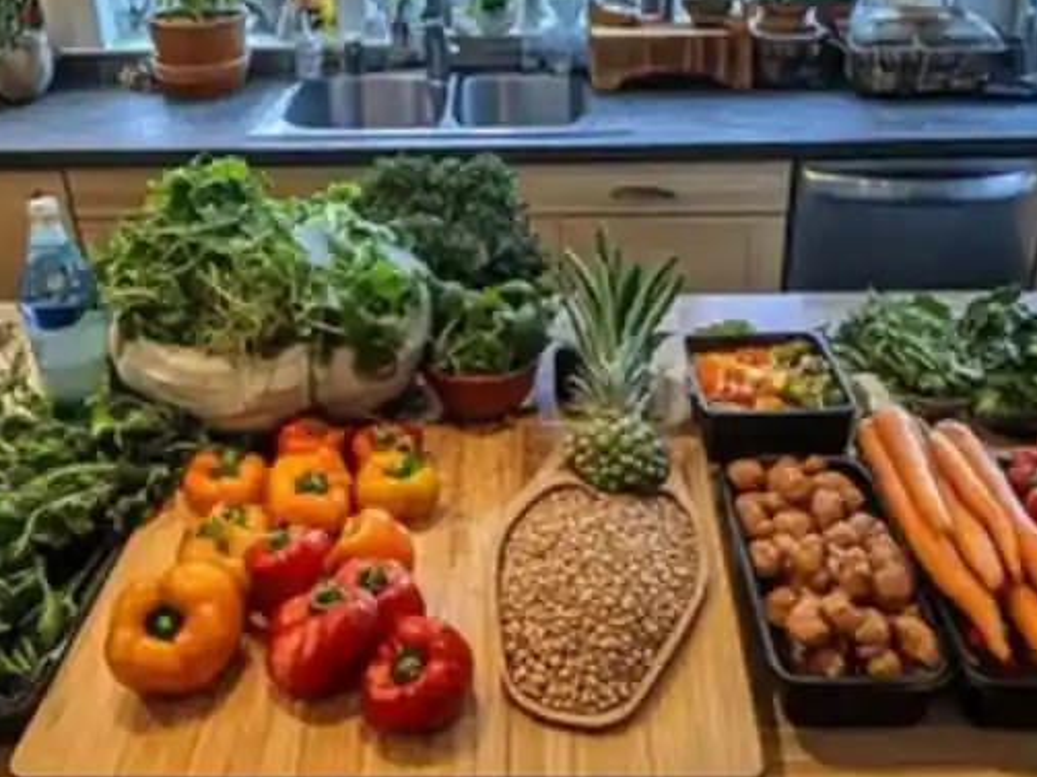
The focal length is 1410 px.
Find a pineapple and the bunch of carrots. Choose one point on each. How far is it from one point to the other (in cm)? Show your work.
Pineapple: at (617, 367), depth ≈ 120.6 cm
Bunch of carrots: at (978, 541), depth ≈ 97.7 cm
Gap across the image ≈ 25.8 cm
Depth gap = 120.6 - 97.7 = 22.9 cm
Total distance = sqrt(gap across the image^2 + depth gap^2) = sqrt(25.8^2 + 22.9^2) = 34.5 cm
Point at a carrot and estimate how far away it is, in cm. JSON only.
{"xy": [930, 547], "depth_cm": 98.7}
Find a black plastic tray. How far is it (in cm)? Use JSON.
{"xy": [807, 685], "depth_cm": 90.7}
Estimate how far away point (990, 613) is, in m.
0.931
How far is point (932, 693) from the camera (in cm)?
92.5
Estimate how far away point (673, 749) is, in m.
0.888
